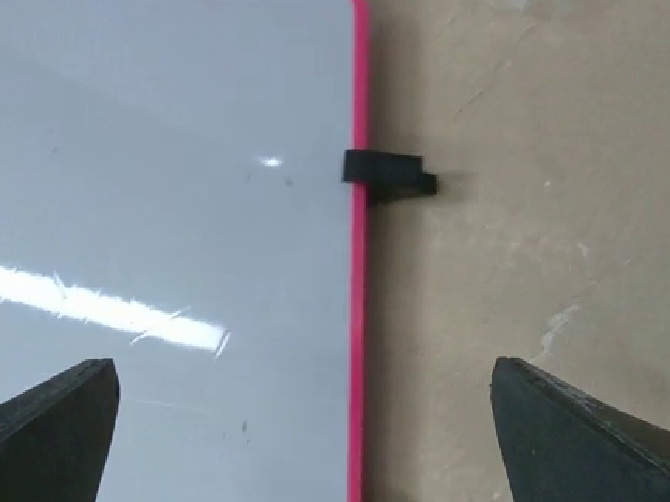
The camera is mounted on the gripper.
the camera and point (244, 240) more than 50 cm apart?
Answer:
No.
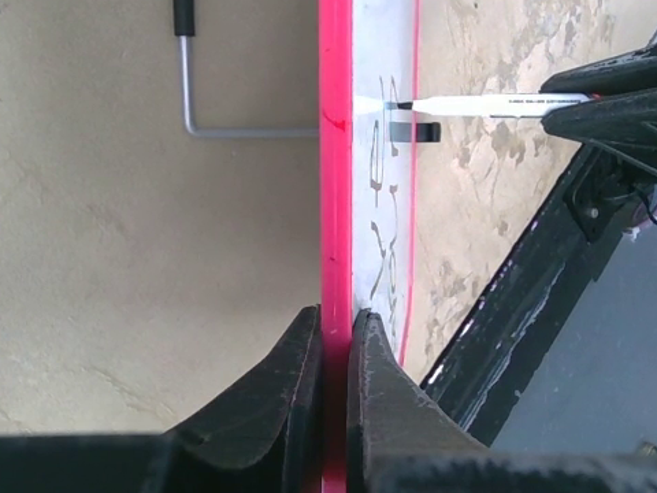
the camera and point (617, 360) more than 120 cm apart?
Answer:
No.
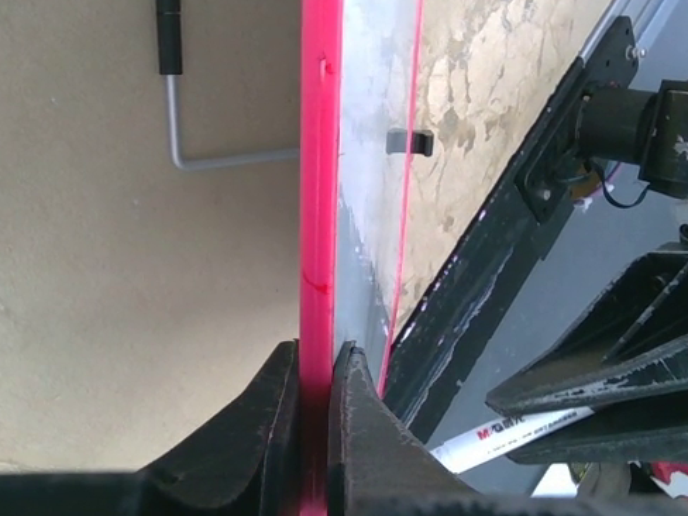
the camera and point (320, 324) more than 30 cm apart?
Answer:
No.
